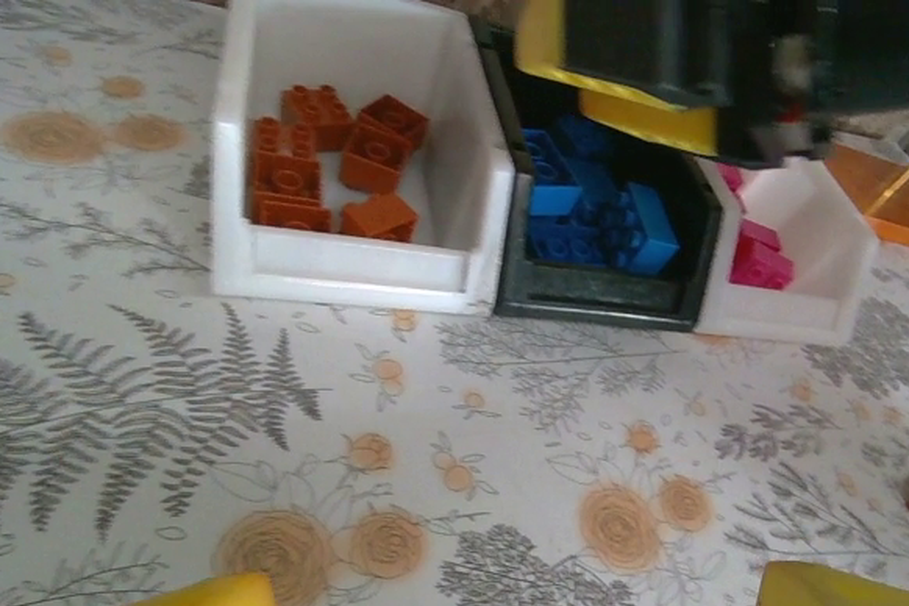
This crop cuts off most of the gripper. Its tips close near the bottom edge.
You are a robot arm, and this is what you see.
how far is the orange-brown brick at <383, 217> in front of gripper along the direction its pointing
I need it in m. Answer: Approx. 0.224 meters.
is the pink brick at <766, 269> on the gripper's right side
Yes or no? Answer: Yes.
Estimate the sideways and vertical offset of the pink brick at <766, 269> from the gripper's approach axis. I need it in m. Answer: Right: 0.167 meters, down: 0.038 meters.
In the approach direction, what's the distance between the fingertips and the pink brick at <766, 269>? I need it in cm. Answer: Approx. 31.7 centimeters.
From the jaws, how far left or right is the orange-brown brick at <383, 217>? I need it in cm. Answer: Left: 6.1 centimeters.
